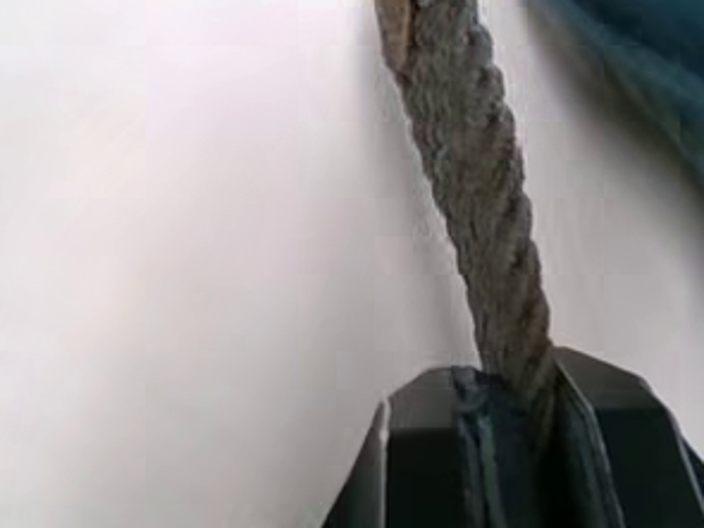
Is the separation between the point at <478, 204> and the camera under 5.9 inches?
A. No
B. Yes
B

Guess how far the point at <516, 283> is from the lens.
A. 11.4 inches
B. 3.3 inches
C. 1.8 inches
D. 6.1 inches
B

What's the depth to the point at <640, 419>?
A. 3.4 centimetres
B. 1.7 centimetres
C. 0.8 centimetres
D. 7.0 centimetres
D

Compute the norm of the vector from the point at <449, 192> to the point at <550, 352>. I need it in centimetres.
2.0 centimetres

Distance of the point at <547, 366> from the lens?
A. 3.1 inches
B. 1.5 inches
A

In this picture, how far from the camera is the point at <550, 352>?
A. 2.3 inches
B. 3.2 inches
B

